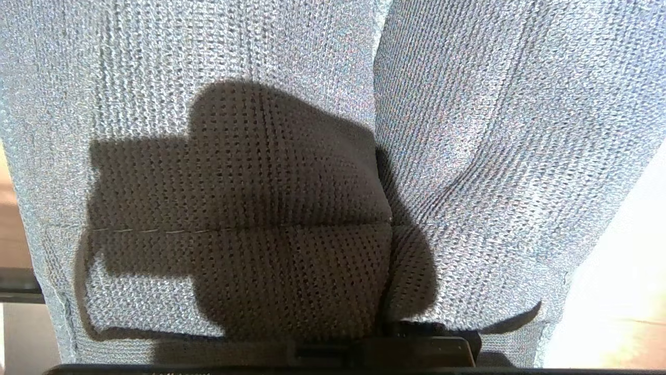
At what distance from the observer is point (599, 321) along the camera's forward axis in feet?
1.88

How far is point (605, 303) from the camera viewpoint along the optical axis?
57.2 centimetres

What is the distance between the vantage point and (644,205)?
554 mm

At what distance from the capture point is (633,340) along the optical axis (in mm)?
578

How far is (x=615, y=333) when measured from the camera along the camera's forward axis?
576mm

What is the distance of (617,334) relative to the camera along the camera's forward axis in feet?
1.89

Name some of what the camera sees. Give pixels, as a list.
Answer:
- slippers (333, 156)
